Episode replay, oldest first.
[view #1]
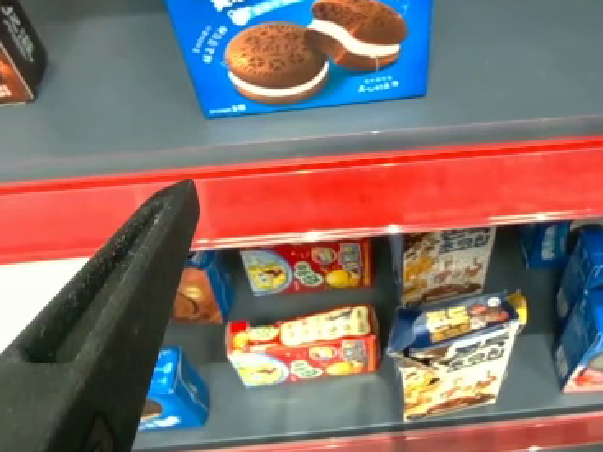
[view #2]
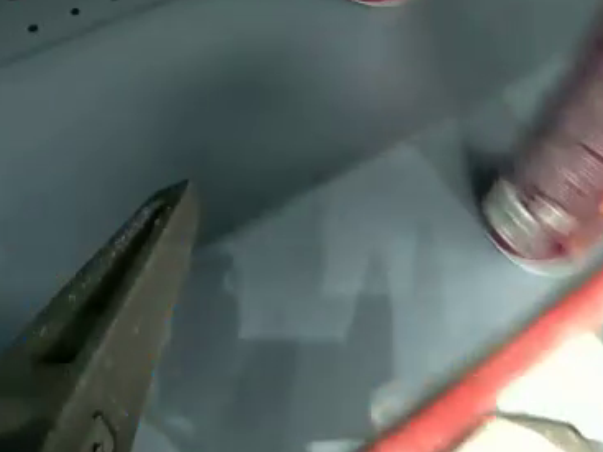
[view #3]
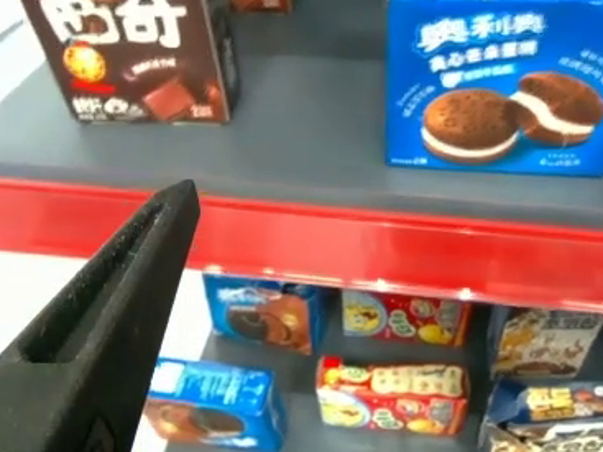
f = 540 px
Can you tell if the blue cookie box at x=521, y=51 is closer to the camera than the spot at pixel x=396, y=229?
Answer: yes
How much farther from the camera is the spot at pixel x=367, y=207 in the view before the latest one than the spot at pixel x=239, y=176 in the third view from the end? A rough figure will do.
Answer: 4 centimeters
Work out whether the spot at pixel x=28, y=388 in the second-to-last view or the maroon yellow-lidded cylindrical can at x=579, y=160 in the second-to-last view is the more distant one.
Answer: the maroon yellow-lidded cylindrical can at x=579, y=160 in the second-to-last view
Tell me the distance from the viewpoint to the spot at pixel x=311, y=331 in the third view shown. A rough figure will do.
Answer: around 64 centimeters
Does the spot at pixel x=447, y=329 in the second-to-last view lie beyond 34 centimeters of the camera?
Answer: no
